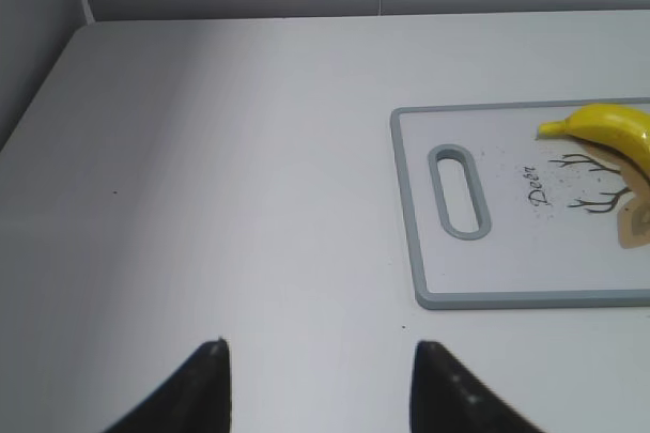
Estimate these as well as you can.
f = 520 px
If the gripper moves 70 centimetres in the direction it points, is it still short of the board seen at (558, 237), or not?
No

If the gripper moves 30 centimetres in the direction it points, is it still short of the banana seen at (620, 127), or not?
Yes

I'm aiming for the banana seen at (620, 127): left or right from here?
Right

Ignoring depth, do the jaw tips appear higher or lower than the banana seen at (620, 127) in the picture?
Lower

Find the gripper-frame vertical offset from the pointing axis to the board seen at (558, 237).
Down: 7.0 centimetres

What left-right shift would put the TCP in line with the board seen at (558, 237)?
Right: 19.0 centimetres

